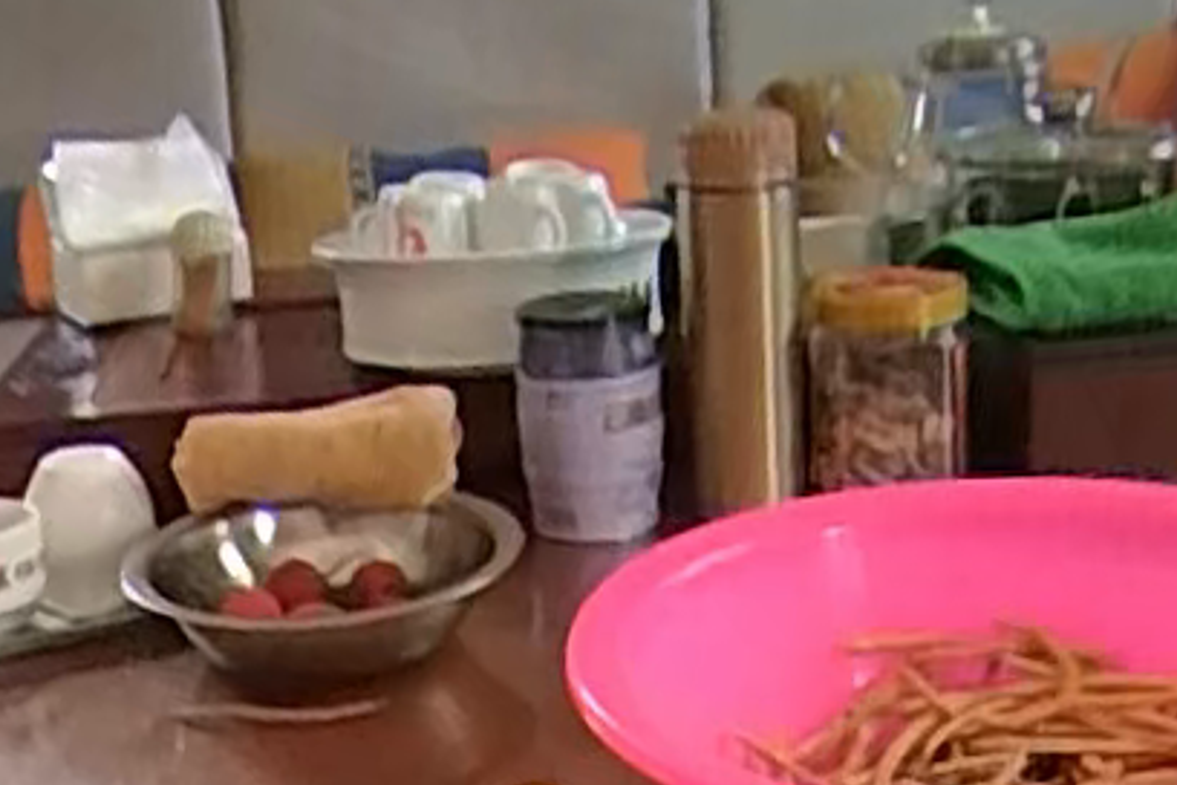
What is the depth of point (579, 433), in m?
1.024
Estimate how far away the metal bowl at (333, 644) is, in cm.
94.2
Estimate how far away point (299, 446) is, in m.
0.975
